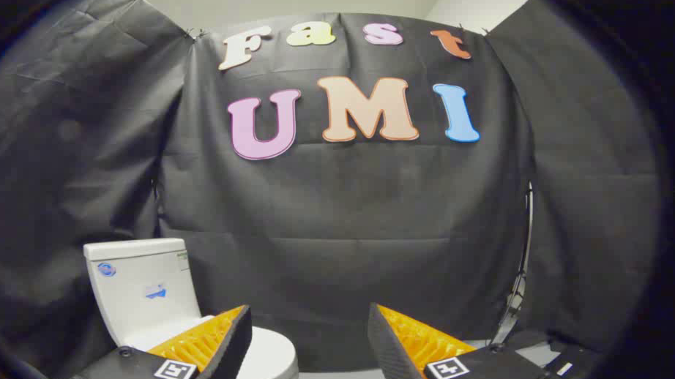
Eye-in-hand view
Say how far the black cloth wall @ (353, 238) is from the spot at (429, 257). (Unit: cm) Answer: 26.9 cm
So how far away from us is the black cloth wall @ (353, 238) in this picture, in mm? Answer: 756 mm
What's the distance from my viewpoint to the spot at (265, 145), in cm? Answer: 82.8 cm
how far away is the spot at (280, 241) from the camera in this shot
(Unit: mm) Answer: 774 mm
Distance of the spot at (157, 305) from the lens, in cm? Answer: 44.8 cm
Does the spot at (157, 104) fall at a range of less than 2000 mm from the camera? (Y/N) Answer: Y
